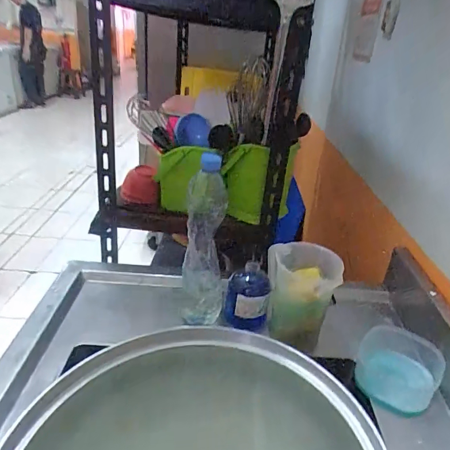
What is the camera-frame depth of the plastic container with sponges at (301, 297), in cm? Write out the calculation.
Edges: (305, 242), (305, 353)
Physical size across the line of sight ~ 20.6 cm
Size in the image = 353 - 242 = 111 px
Focal length ~ 390 px
Distance = focal length * physical size / size in the image = 390 * 20.6 / 111 = 72.4 cm
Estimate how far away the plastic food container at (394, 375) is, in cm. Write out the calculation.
Edges: (359, 345), (438, 388)
Physical size across the line of sight ~ 15.5 cm
Size in the image = sqrt((438 - 359)**2 + (388 - 345)**2) = 90 px
Distance = focal length * physical size / size in the image = 390 * 15.5 / 90 = 67.2 cm
